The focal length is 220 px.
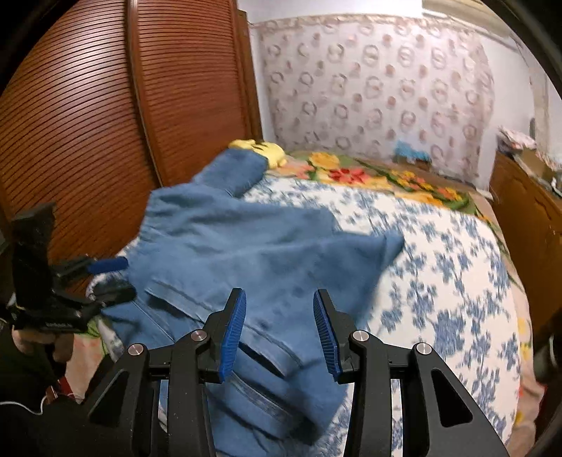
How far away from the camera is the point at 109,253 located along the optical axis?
0.750 metres

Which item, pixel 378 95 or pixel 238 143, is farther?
pixel 378 95

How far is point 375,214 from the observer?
15.29 inches

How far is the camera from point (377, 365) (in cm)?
6.1

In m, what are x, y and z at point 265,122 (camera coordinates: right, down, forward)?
(-0.113, -1.244, 2.108)

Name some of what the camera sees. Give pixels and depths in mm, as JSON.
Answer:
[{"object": "yellow plush toy", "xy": [267, 149], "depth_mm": 1219}, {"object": "wooden slatted doors", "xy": [105, 123], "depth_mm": 569}]

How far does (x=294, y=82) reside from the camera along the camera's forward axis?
5.596 feet

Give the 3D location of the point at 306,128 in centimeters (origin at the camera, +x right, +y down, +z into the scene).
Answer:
(28.1, -108.9, 195.3)

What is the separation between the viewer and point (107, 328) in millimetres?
234

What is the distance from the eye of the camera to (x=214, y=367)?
0.213ft

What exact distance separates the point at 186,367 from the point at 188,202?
12.65 inches

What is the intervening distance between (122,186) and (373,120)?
1876 mm

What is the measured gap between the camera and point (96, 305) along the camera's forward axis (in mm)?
168

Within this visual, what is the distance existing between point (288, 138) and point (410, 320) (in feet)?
7.215

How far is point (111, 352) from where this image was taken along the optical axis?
0.690 feet

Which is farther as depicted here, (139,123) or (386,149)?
(386,149)

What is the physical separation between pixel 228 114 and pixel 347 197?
3.333 feet
